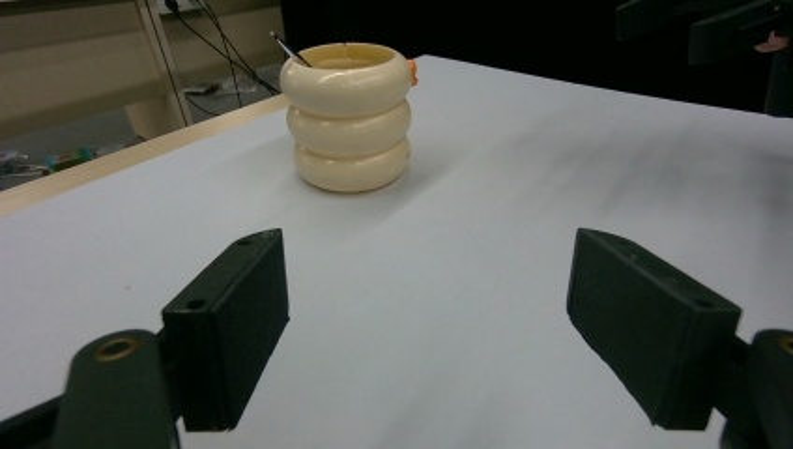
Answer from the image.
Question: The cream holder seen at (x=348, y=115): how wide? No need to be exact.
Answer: 10 centimetres.

